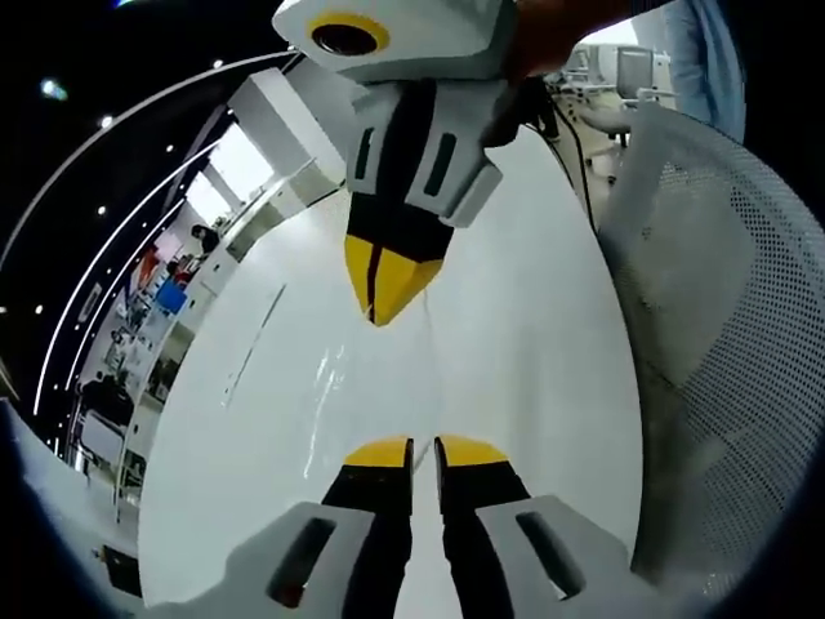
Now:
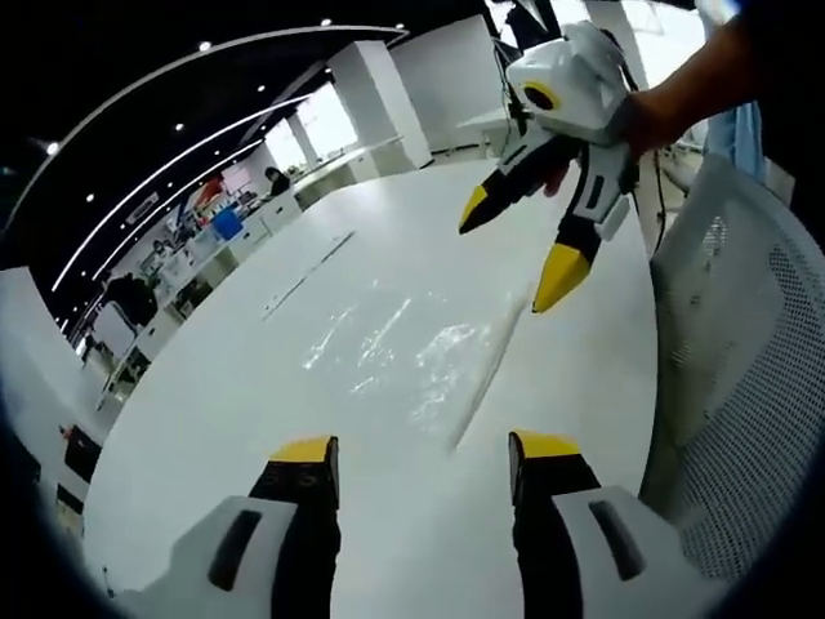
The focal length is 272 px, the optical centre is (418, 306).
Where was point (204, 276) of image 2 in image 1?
[166, 354]
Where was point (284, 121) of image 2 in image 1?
[200, 174]
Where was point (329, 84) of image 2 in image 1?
[234, 125]
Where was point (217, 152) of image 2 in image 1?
[144, 224]
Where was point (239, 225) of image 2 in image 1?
[182, 295]
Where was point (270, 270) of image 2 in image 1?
[219, 341]
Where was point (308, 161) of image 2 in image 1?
[233, 208]
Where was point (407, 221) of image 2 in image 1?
[333, 254]
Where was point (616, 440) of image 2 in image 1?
[603, 444]
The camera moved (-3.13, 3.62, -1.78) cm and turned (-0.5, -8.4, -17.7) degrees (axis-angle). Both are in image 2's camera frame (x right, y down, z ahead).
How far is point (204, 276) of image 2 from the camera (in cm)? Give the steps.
Match in image 1: (166, 354)
Lens distortion: too large to triangulate
Depth by eye ~ 351.2 cm
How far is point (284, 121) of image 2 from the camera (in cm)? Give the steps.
Match in image 1: (200, 174)
Lens distortion: too large to triangulate
Depth by eye ~ 479.6 cm
